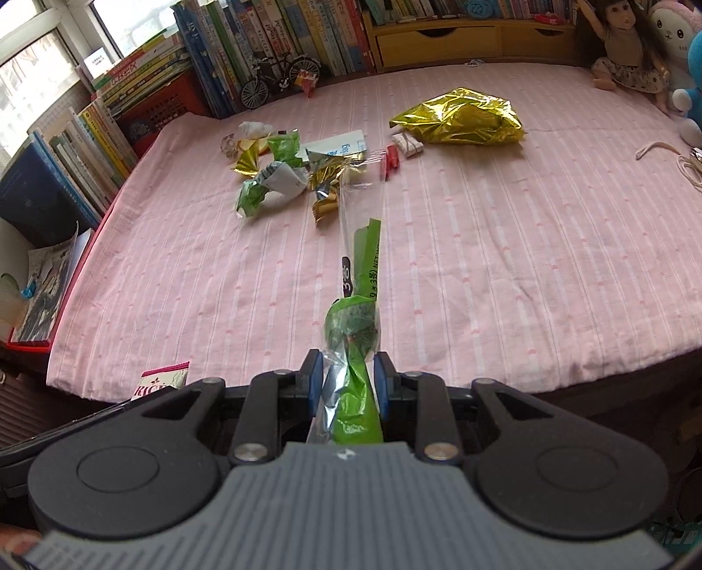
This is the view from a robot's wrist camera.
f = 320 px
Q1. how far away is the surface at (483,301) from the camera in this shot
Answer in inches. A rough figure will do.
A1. The range from the camera to the surface at (483,301) is 10 in.

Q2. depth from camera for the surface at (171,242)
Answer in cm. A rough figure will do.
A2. In this image, the depth of the surface at (171,242) is roughly 40 cm.

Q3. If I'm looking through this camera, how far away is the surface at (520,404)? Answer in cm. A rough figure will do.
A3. The z-distance from the camera to the surface at (520,404) is 7 cm.

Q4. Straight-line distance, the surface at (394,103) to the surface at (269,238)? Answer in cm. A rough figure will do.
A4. Straight-line distance, the surface at (394,103) to the surface at (269,238): 30 cm.

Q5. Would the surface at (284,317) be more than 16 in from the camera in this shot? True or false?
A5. False.

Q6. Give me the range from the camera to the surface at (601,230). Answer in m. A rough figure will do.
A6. The surface at (601,230) lies at roughly 0.25 m from the camera.

